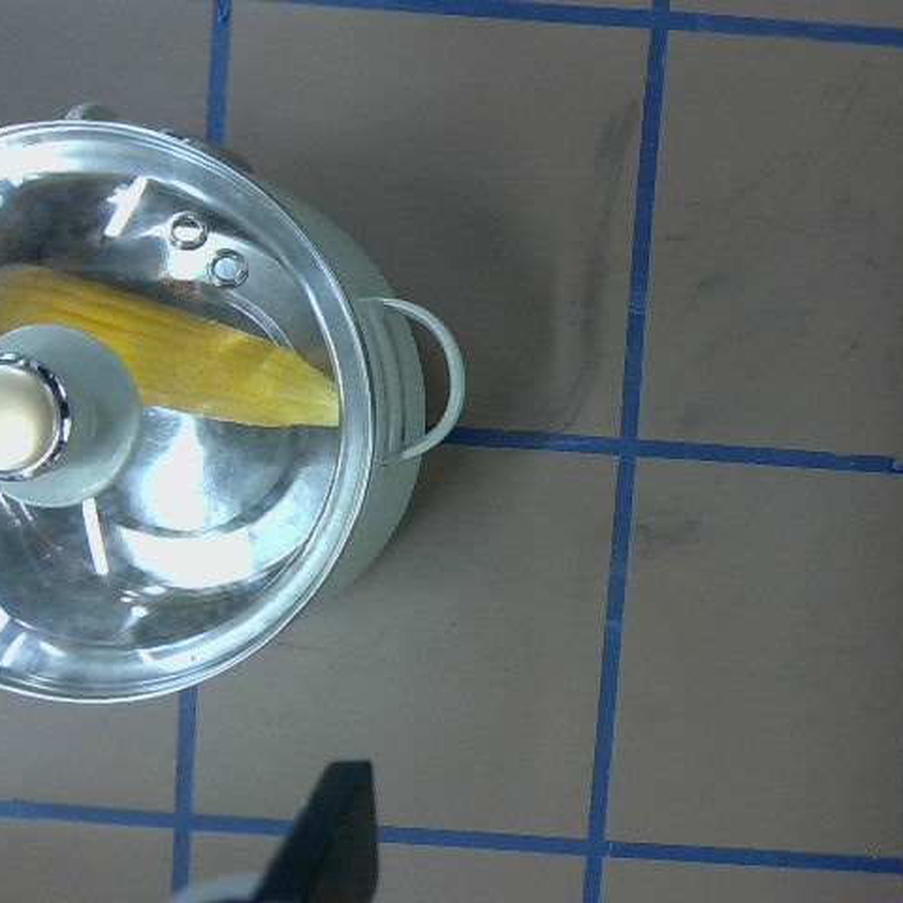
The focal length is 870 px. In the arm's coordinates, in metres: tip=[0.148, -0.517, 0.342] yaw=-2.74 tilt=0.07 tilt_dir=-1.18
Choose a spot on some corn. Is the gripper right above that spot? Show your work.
Corn: pixel (194, 365)
Where the gripper would land: (592, 541)
Gap right in the picture ≈ -0.183 m
Gap up in the picture ≈ 0.097 m
Picture right, in the arm's axes = (cos(yaw), sin(yaw)) = (cos(-2.74), sin(-2.74)) = (-0.920, -0.391)
Picture up, in the arm's axes = (-sin(yaw), cos(yaw)) = (0.391, -0.920)
Move = gap right × picture right + gap up × picture up = -0.183 × (-0.920, -0.391) + 0.097 × (0.391, -0.920) = (0.206, -0.018) m
New position = tip + move = (0.148, -0.517) + (0.206, -0.018) = (0.354, -0.535) m
Length of the move = √(0.206² + (-0.018)²) = 0.207 m
Lined up (within 0.02 m)? 0.207 ≥ 0.02, so no
